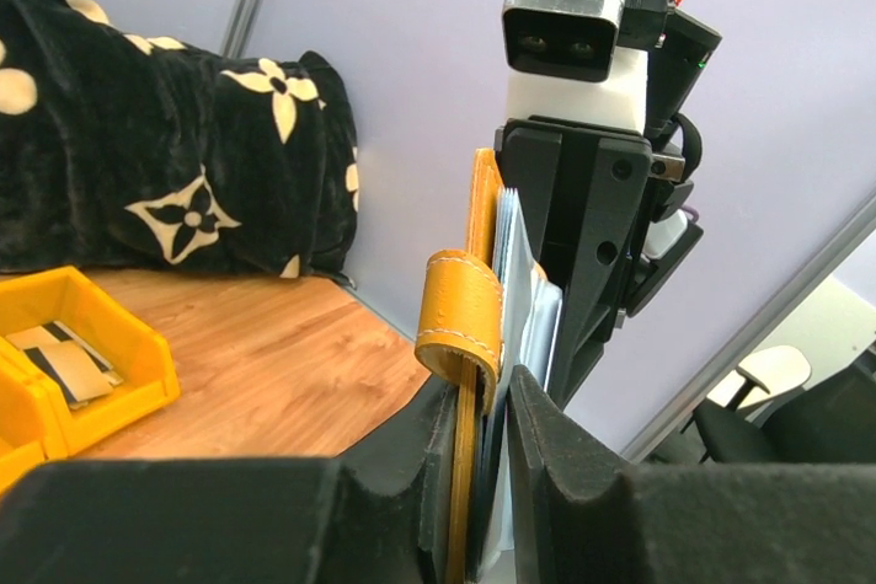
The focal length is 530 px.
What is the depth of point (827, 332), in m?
3.407
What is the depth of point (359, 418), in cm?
73.8
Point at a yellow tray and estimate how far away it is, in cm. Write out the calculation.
Pixel: (16, 304)
Edge pixels: (21, 276), (134, 419)
Size in the image = √((134 − 21)² + (419 − 276)²) = 182 px
Actual size ≈ 18.6 cm
Depth = focal length × actual size / size in the image = 530 × 18.6 / 182 = 54.2 cm
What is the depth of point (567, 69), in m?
0.209
